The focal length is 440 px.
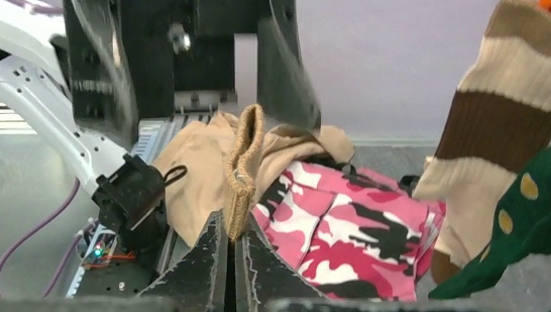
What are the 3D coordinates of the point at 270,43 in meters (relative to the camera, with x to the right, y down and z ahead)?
(-0.003, -0.066, 0.261)

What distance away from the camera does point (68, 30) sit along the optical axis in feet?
0.737

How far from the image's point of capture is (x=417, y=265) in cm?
59.2

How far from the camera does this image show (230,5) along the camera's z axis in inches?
10.67

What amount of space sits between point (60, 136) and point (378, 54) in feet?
1.722

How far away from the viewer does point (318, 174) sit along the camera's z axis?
673 mm

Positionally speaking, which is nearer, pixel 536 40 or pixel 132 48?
pixel 132 48

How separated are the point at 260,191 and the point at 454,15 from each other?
41.2 centimetres

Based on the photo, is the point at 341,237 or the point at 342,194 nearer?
the point at 341,237

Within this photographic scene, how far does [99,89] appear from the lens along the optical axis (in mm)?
226

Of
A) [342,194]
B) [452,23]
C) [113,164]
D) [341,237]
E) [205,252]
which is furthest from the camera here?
[452,23]

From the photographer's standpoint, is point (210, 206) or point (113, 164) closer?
point (113, 164)

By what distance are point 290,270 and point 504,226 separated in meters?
0.288

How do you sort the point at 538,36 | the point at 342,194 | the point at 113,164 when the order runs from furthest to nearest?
the point at 342,194 > the point at 113,164 > the point at 538,36

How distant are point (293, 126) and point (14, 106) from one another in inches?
16.27

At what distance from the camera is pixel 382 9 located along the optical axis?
0.712m

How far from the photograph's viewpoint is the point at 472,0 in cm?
69.5

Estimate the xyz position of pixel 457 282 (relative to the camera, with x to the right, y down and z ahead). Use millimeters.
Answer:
(146, 102, 361)

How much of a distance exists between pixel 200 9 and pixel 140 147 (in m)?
0.587

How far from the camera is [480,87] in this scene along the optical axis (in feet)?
1.064

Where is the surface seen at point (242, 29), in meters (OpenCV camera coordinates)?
(-0.021, -0.080, 0.278)

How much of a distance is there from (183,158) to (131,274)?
207 millimetres

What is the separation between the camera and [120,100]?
0.201 metres
